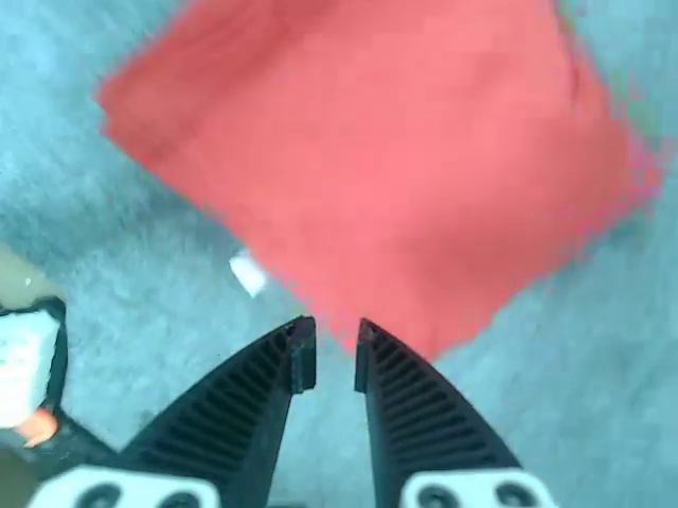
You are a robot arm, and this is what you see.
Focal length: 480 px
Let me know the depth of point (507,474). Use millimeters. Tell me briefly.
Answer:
Looks like 75 millimetres.
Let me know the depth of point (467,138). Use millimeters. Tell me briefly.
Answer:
Looks like 193 millimetres.
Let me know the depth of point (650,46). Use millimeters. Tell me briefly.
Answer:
Looks like 181 millimetres.
